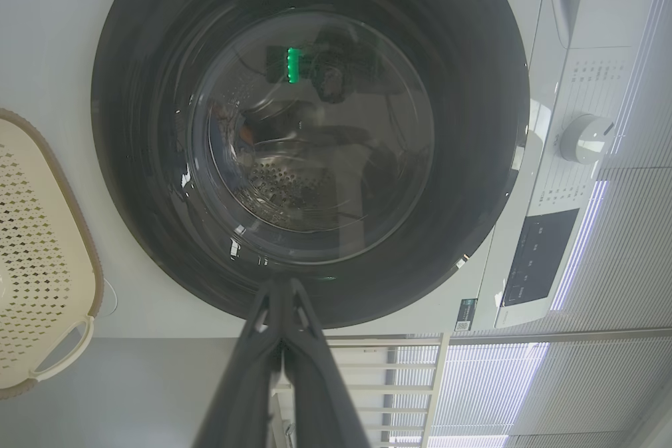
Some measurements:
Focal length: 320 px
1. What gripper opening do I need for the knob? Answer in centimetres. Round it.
The knob has a width of 5cm.
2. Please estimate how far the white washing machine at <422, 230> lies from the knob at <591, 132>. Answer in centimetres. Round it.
The direct distance between the white washing machine at <422, 230> and the knob at <591, 132> works out to 22cm.
